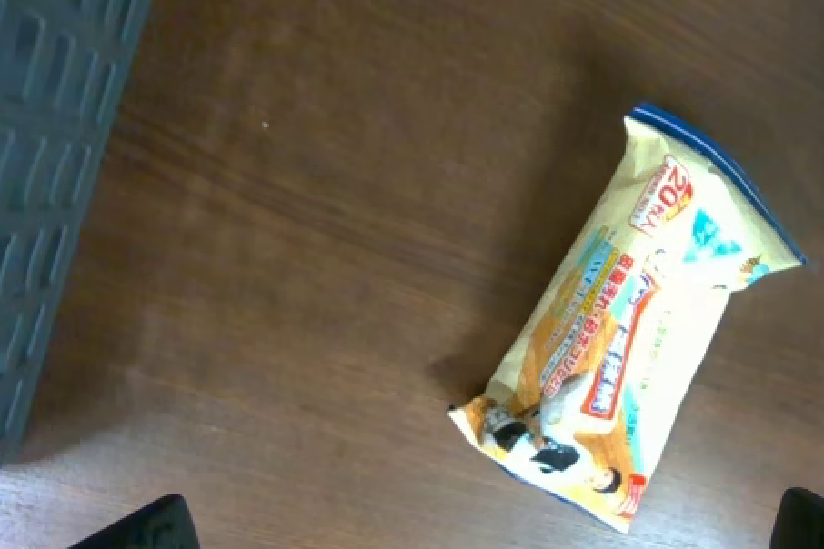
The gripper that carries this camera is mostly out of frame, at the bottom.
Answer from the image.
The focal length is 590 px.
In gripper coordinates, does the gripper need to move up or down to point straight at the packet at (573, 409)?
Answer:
down
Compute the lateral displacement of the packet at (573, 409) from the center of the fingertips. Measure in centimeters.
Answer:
4.2 cm right
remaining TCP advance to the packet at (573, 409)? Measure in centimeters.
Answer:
17.4 cm
